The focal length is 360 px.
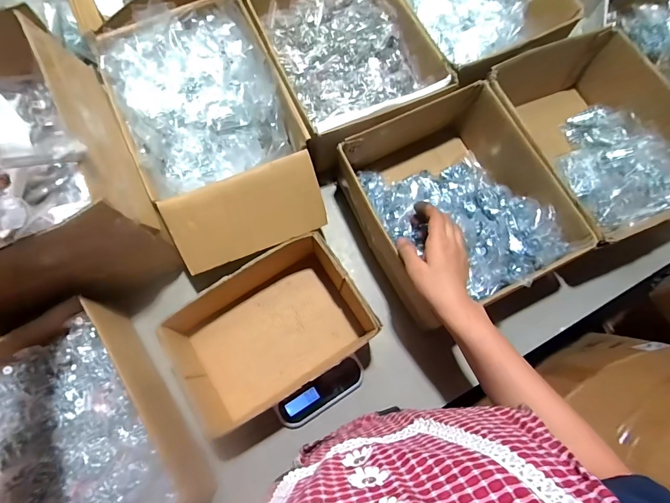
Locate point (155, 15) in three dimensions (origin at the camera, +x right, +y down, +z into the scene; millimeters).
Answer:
(-281, -367, 563)

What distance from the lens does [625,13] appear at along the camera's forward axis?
2.525ft

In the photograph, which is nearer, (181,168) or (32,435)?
(32,435)

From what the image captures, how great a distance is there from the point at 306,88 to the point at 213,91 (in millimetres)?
163

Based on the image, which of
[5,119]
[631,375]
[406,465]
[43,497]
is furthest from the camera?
[631,375]

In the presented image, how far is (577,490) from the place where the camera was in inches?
8.75

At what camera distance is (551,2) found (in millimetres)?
672

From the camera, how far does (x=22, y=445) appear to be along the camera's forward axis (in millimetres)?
447

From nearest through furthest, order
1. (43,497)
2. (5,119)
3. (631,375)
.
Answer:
(43,497)
(5,119)
(631,375)

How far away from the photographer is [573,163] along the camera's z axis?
641 mm

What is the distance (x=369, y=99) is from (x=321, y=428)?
1.892 ft

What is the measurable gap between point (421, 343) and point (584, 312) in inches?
11.06

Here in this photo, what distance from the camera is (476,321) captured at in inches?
17.46

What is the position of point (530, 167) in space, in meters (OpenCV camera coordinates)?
(0.298, -0.128, 0.575)

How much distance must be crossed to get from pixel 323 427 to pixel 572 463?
0.45 metres

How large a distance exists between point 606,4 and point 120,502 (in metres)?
1.15

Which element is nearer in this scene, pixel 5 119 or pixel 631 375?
pixel 5 119

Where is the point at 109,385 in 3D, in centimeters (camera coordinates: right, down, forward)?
(-31.5, 18.8, 49.4)

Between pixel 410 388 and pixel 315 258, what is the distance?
0.25m

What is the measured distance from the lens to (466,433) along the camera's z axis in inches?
11.66

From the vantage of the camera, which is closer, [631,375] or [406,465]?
[406,465]

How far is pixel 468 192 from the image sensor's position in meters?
0.61

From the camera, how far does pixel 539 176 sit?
56.5 centimetres
